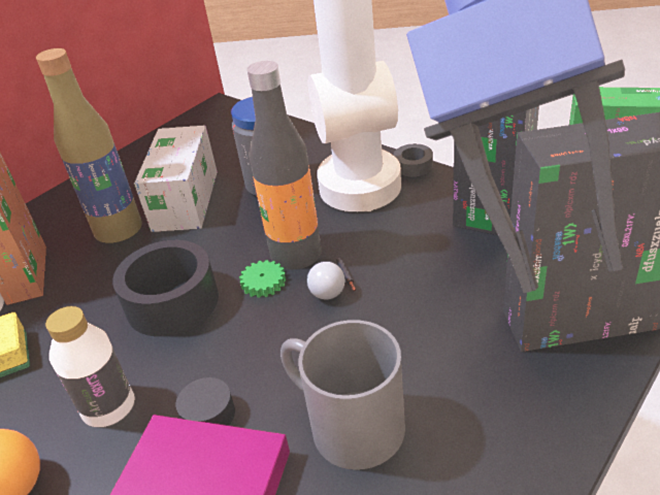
Which of the two, the mug at x=351, y=370 or the spot at x=482, y=186, is further from the camera? Tell me briefly.
The mug at x=351, y=370 is further away.

Estimate depth: the box at x=648, y=226. (Unit: cm) Tell me briefly.
Depth: 56.2 centimetres.

What's the distance from my viewpoint to the bottle at x=89, y=368 in cm? Tell me briefly.
The camera is 58.9 centimetres from the bottle at x=89, y=368.

I want the one farther from the camera, the spot at x=463, y=217 or the spot at x=277, y=441. Tell me briefly.
I'd go with the spot at x=463, y=217.

I want to know how far the spot at x=187, y=489 is from the camera. (Unit: cm) Tell me briefly.
It's 54.4 centimetres away.

Report the depth value at the spot at x=249, y=185. (Unit: cm) Tell me briefly.
The depth is 88.5 centimetres.

what is distance of the spot at x=546, y=65 to the camera
(Unit: cm) Tell me briefly.
Approximately 33.8 centimetres.

